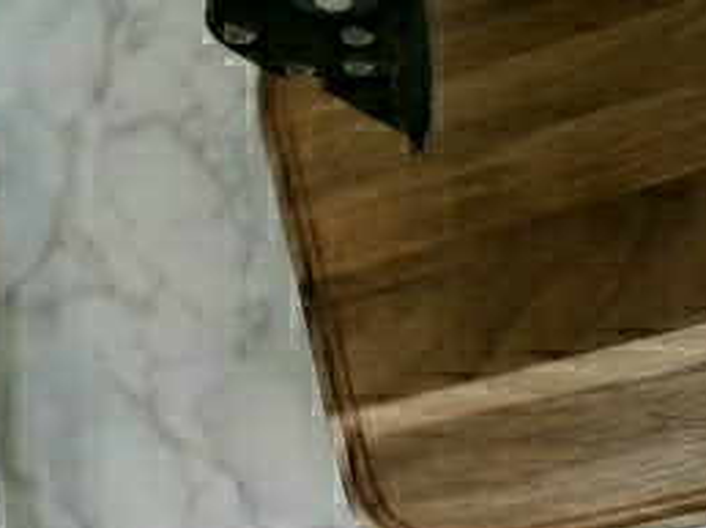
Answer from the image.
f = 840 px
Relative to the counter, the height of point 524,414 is 1.5 centimetres.
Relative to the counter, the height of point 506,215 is 1.5 centimetres.
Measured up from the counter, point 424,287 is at 1.5 centimetres.
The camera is 42.4 centimetres above the counter.
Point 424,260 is 1.5 centimetres above the counter.
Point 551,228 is 1.5 centimetres above the counter.
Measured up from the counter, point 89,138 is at 0.0 centimetres.
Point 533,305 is 1.5 centimetres above the counter.
